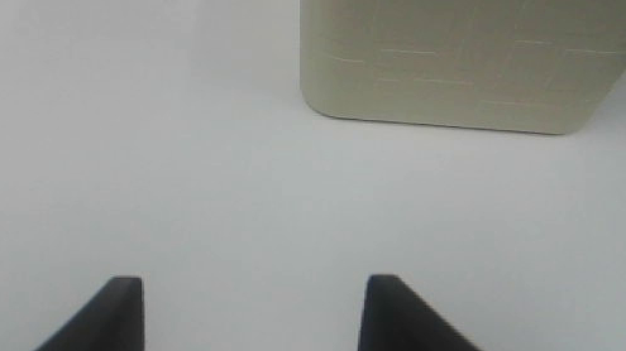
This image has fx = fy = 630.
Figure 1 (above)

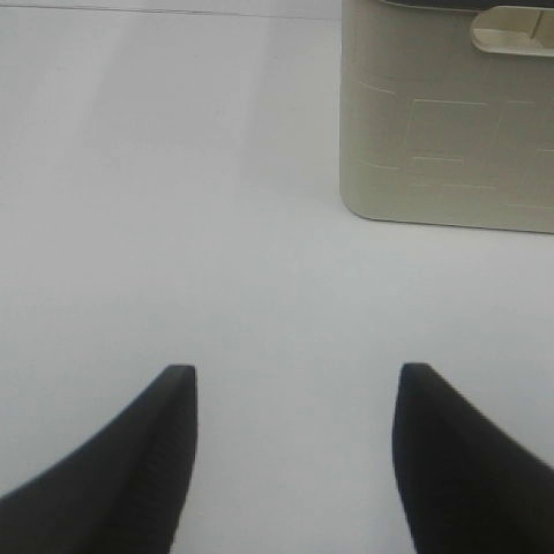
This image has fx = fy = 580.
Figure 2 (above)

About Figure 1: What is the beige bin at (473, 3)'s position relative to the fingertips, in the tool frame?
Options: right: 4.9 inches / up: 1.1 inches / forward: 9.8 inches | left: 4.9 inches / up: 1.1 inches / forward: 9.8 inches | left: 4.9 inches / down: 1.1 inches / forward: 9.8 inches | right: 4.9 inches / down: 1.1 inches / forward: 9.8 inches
right: 4.9 inches / up: 1.1 inches / forward: 9.8 inches
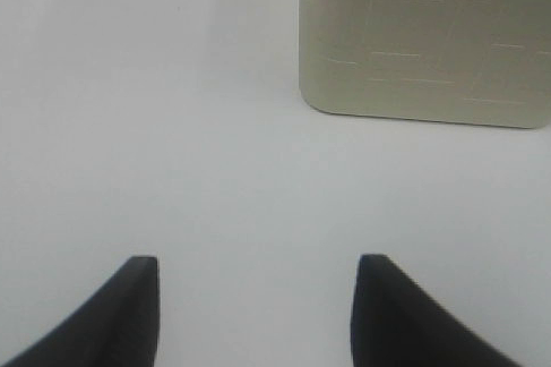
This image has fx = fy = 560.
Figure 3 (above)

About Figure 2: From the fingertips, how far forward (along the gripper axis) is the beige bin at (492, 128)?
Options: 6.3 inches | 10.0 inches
10.0 inches
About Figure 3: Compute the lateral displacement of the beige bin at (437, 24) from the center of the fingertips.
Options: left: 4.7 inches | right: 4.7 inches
right: 4.7 inches
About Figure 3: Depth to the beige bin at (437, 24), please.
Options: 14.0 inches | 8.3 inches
14.0 inches
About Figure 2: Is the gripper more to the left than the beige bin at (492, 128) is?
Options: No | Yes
Yes
